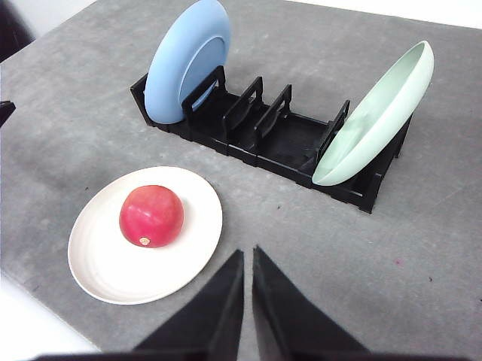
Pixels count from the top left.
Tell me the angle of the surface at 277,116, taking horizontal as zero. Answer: about 88°
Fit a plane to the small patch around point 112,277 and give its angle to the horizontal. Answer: about 13°
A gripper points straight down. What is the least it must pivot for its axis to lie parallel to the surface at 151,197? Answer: about 73°
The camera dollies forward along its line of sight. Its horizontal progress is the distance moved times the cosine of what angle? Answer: about 52°
